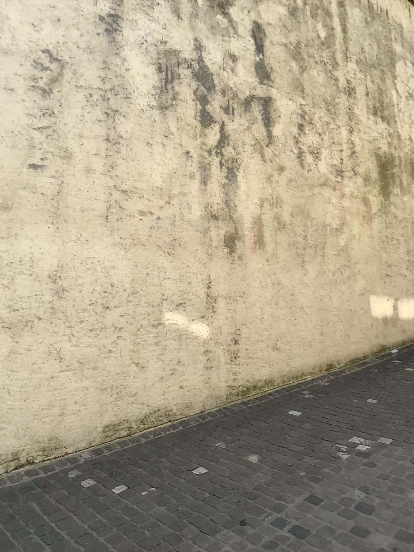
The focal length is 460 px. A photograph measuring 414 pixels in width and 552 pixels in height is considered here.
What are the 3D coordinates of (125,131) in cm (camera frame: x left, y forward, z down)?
(73, 408, -126)

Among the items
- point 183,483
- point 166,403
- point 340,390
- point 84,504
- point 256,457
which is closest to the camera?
point 84,504

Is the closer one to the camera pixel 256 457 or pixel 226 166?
pixel 256 457

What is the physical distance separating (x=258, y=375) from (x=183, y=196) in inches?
80.4

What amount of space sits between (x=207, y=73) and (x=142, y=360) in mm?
3022

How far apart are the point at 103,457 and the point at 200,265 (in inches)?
76.2

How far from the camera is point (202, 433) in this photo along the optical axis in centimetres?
383

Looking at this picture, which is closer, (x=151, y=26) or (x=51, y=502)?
(x=51, y=502)

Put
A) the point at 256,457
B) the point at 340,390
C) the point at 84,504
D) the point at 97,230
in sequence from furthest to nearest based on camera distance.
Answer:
the point at 340,390 → the point at 97,230 → the point at 256,457 → the point at 84,504

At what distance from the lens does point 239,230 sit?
4.86 meters

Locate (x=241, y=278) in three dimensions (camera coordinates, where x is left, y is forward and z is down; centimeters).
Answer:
(-35, 483, 4)

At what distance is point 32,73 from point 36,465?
2973 mm

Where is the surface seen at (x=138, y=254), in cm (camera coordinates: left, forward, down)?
(62, 407, -18)

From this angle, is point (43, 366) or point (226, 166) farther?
point (226, 166)

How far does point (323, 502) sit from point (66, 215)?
8.96 ft

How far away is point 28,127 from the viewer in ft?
11.6

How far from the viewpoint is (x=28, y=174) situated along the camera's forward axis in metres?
3.51

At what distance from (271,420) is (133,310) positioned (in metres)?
1.56

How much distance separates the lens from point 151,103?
14.1ft

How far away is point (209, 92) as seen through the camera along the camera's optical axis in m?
4.80

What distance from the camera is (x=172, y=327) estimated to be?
13.9 feet

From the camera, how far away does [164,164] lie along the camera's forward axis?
14.2 ft

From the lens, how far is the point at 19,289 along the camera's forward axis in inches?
133
